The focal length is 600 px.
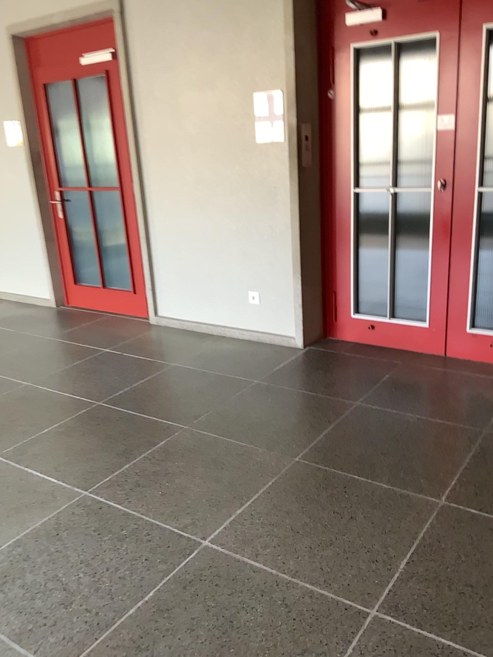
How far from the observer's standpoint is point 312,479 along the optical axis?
262 cm

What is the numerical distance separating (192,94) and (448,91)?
1.73 m

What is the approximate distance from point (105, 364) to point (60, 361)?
1.15ft

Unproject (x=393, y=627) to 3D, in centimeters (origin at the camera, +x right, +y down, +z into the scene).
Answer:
(44, 90, 179)

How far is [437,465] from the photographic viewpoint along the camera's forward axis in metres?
2.65

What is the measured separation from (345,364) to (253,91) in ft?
6.16

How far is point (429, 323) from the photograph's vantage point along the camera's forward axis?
153 inches

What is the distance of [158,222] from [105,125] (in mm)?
927

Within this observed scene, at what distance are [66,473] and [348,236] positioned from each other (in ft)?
7.93

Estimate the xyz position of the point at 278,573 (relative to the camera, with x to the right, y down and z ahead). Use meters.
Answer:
(0.11, 0.85, 2.06)

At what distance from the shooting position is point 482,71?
3302mm

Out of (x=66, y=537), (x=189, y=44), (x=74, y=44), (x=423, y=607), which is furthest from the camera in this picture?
(x=74, y=44)

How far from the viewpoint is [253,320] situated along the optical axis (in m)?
4.43

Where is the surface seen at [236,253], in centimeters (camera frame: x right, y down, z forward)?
(-7, -55, 434)

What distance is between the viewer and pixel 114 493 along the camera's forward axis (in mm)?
2601

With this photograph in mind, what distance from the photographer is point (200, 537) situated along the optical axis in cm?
228

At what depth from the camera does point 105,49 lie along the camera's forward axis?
4603 mm

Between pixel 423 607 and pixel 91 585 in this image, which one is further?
pixel 91 585

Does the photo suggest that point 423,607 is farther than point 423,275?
No

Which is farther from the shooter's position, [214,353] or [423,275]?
[214,353]

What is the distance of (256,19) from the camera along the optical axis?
374cm

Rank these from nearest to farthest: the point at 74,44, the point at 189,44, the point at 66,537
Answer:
the point at 66,537 → the point at 189,44 → the point at 74,44

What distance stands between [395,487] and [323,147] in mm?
2359
